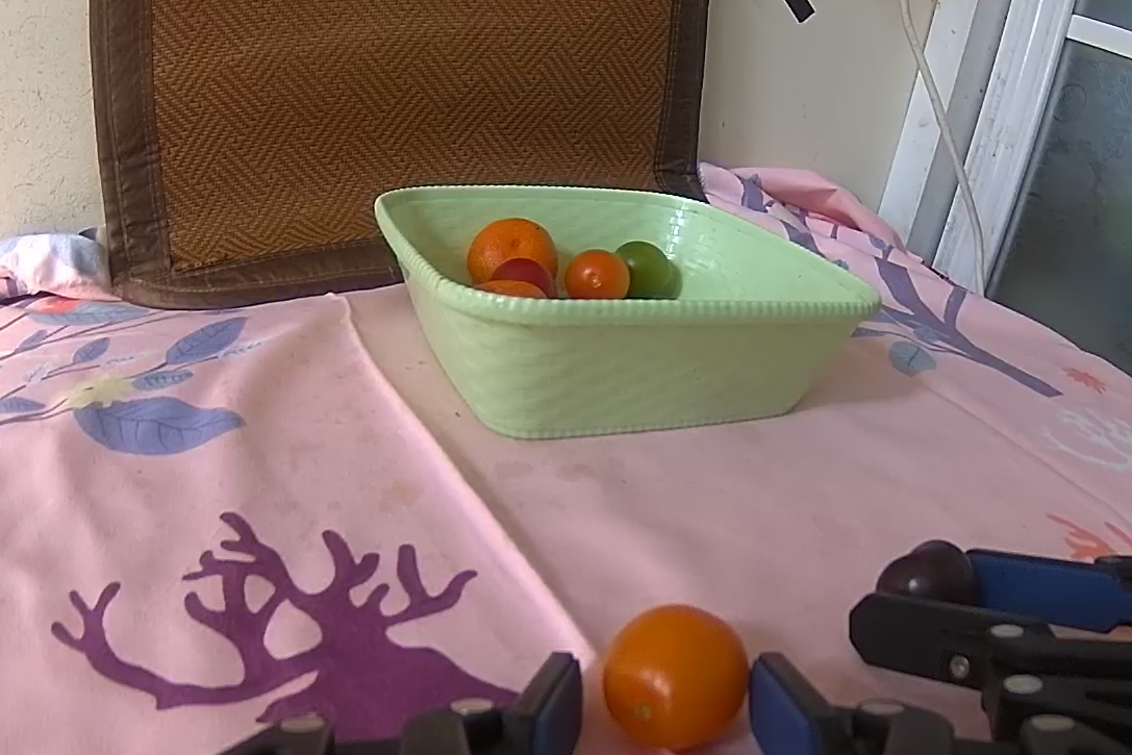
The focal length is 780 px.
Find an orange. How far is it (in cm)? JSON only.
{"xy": [677, 678], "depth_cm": 14.8}
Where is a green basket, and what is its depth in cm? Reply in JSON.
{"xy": [628, 360], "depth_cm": 24.1}
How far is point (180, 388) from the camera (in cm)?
23.9
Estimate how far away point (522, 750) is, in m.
0.100
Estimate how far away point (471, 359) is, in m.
0.235
